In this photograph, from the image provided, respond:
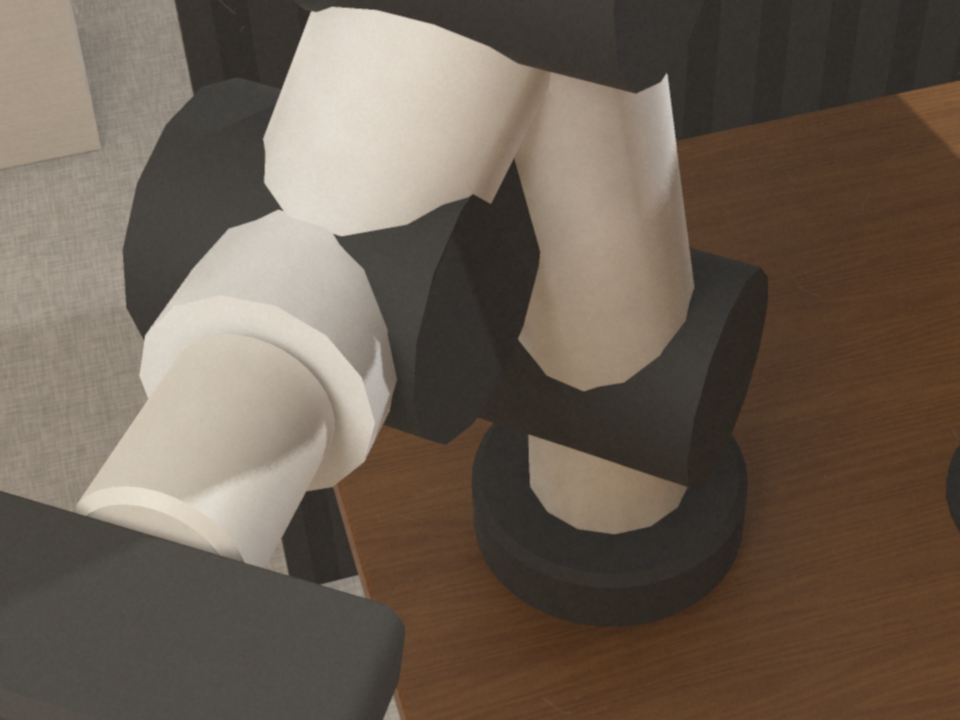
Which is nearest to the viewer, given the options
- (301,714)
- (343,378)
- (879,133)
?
(301,714)

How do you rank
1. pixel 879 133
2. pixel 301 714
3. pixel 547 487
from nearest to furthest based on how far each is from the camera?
1. pixel 301 714
2. pixel 547 487
3. pixel 879 133

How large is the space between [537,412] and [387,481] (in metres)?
0.14

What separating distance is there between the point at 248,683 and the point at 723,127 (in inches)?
39.32

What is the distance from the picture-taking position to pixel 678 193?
1.836ft

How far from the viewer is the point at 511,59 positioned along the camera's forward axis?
0.44m

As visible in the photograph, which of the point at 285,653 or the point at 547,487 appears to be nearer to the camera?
the point at 285,653

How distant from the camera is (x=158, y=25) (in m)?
2.20

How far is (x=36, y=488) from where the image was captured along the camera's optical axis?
1661 mm

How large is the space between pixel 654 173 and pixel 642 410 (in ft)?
0.40

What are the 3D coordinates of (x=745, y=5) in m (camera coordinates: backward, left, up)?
(-1.232, -0.192, 0.257)

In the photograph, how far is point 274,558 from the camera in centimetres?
159.0

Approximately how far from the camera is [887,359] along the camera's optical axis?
80.5 centimetres

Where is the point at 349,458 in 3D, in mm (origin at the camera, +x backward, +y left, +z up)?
(-470, 36, -27)

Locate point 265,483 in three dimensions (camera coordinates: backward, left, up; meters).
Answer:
(-0.422, 0.053, -0.031)

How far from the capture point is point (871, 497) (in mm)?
748

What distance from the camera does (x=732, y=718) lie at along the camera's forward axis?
2.210 feet

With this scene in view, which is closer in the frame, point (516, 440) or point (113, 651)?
point (113, 651)

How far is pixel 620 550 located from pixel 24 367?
1.21m

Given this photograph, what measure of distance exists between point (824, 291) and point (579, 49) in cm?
45.5

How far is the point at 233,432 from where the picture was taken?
0.42 meters

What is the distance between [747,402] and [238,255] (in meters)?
0.38

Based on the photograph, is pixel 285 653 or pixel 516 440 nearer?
pixel 285 653
